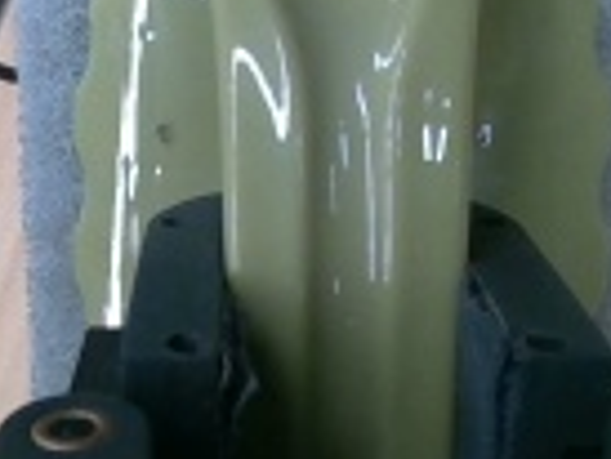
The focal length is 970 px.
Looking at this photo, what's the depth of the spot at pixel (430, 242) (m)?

roughly 0.086 metres

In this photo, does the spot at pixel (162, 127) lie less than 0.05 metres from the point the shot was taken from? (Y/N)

N

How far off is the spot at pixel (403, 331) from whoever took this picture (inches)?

roughly 3.4 inches

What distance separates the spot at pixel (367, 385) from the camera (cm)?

roughly 8.7 centimetres

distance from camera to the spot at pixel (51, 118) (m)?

roughly 0.122 metres

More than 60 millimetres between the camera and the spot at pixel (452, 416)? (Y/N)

Y

